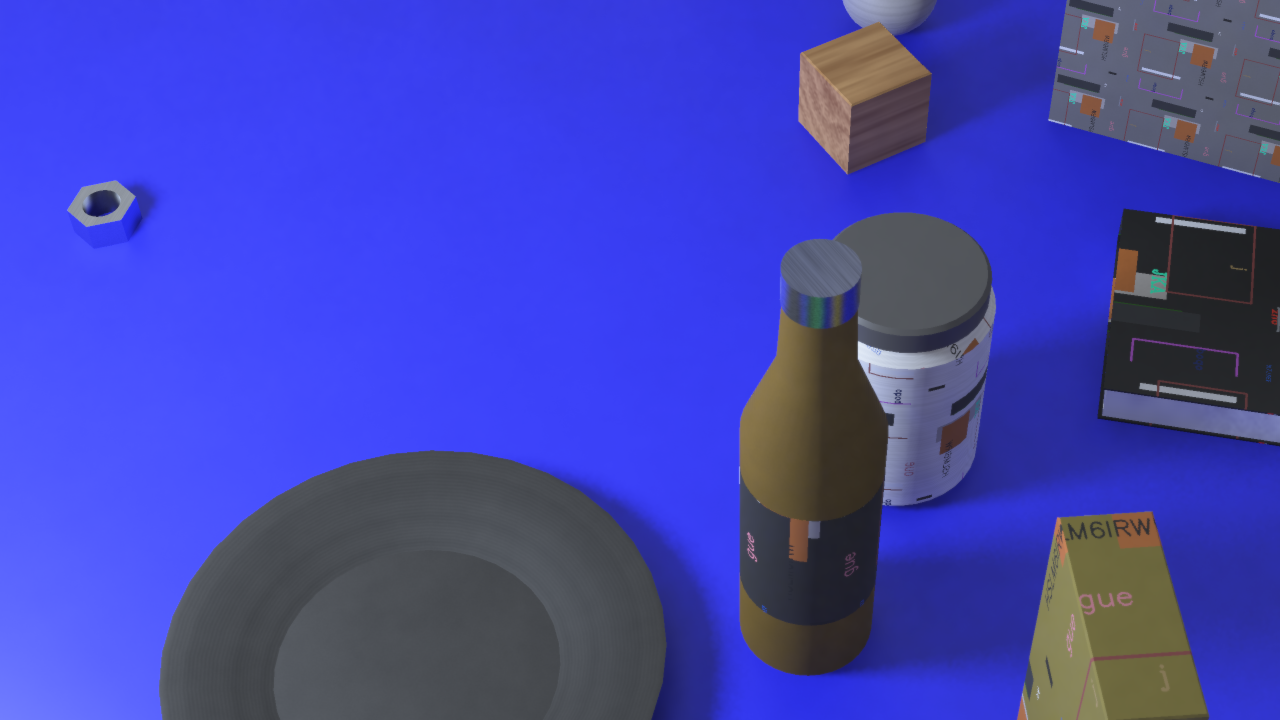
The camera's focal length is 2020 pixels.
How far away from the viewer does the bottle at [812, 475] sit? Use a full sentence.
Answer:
The range from the camera to the bottle at [812, 475] is 793 millimeters.
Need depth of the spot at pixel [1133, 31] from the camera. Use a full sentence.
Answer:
In camera coordinates, the spot at pixel [1133, 31] has a depth of 1063 millimeters.
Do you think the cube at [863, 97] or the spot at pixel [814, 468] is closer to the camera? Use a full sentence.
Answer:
The nearer to the camera, of the cube at [863, 97] and the spot at pixel [814, 468], is the spot at pixel [814, 468].
